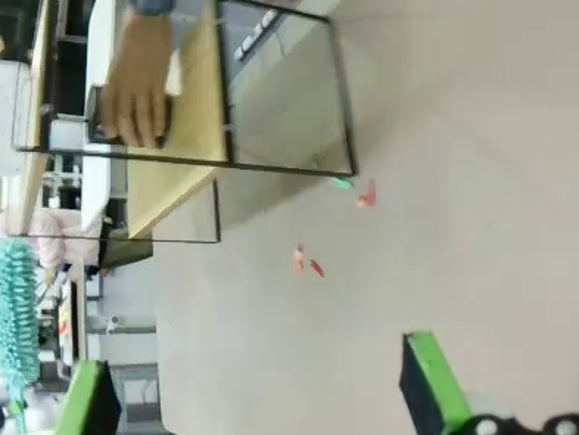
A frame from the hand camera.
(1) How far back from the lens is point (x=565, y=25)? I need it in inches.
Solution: The depth is 14.0 in.
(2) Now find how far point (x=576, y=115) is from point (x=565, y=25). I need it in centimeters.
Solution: Best guess: 7.2 cm.
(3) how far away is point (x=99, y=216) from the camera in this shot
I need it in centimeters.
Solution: It's 210.0 cm away.
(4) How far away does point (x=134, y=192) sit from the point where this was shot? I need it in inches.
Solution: Its depth is about 32.1 in.
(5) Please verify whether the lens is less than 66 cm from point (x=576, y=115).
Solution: yes
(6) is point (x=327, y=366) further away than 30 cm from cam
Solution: yes
